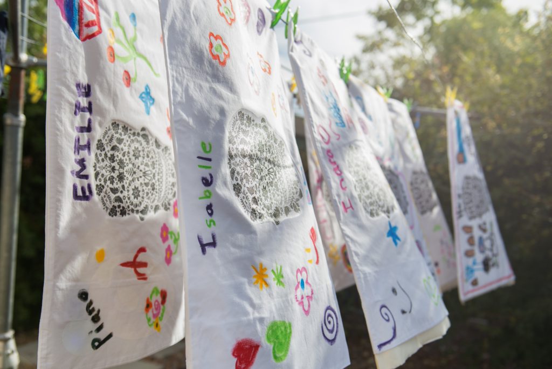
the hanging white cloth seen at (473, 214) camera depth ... 241.2 centimeters
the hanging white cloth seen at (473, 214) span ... 66.0 centimeters
